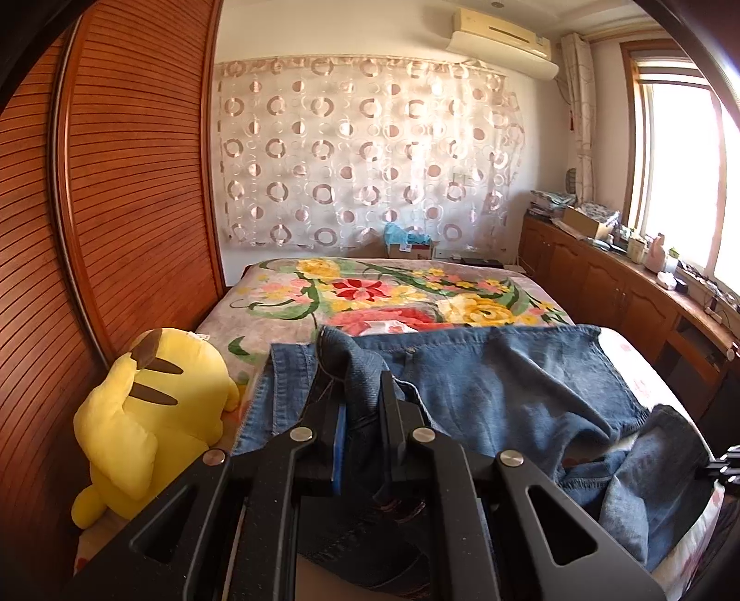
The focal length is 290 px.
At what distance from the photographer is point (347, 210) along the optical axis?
1.919m

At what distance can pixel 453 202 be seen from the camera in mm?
1905

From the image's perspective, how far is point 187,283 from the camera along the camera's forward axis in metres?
0.845

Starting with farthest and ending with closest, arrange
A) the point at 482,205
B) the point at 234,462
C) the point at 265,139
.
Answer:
1. the point at 482,205
2. the point at 265,139
3. the point at 234,462

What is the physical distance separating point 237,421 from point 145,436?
8.91 inches

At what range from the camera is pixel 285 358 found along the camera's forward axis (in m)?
0.340

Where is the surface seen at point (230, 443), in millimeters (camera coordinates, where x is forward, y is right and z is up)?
(458, -250, -253)

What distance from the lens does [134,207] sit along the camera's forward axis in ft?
1.736

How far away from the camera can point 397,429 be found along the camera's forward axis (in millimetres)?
76

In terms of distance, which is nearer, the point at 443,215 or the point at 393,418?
the point at 393,418

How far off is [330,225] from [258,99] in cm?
108.4

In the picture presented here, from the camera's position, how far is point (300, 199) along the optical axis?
1.855 meters

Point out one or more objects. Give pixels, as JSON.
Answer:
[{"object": "bright window", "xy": [679, 170]}]

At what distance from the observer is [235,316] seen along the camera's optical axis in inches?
32.51

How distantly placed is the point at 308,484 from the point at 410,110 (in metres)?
2.105

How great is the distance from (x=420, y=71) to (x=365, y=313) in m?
1.774

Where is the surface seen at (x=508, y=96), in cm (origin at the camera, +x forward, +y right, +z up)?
(148.3, 109.9, 160.5)

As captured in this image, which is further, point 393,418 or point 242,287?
point 242,287
